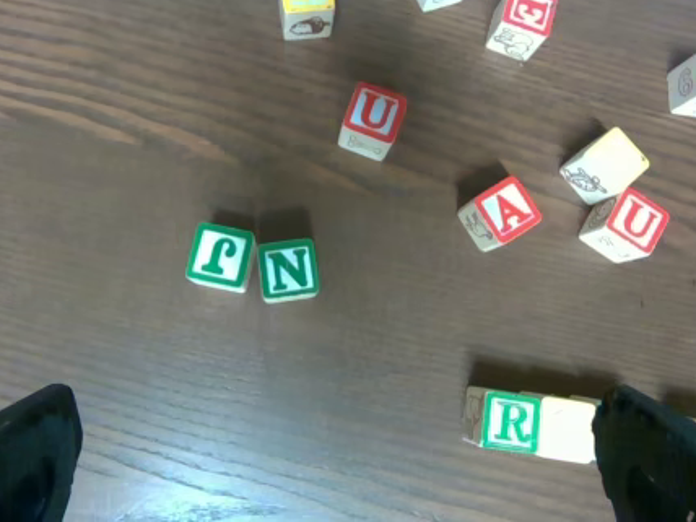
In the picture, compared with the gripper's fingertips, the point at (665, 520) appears lower.
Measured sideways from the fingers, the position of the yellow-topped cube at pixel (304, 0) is 0.015 metres left.
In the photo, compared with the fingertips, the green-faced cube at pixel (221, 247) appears higher.
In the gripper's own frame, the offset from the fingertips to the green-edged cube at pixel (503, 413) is 0.088 metres right, 0.131 metres down and 0.130 metres forward.
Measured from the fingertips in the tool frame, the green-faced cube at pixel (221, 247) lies 0.056 metres left, 0.056 metres down and 0.170 metres forward.
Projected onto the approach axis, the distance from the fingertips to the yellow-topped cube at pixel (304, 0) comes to 0.262 metres.
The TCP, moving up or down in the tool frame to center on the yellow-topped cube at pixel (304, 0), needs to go 0.057 metres up.
